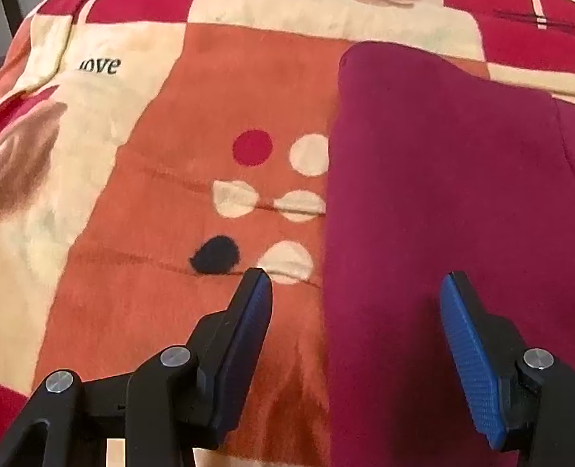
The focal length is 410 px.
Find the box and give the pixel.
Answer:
Can't see any box.
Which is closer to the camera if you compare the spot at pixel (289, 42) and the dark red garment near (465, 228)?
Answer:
The dark red garment near (465, 228).
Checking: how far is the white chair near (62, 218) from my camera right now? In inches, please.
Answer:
Not in this picture.
